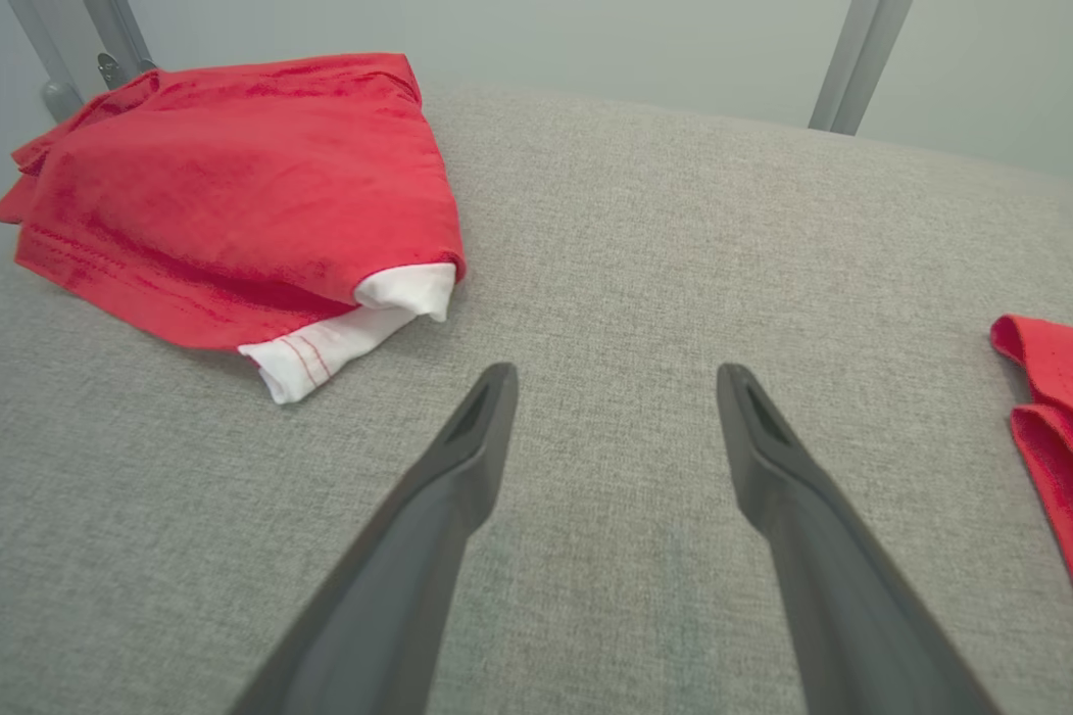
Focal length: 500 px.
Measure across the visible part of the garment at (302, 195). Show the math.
Actual size ≈ 15.7 cm
Edge pixels: (91, 302), (430, 132)
Size in pixels = √((430 − 91)² + (302 − 132)²) = 379 px
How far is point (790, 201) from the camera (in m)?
0.269
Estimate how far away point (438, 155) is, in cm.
23.8
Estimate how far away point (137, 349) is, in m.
0.172
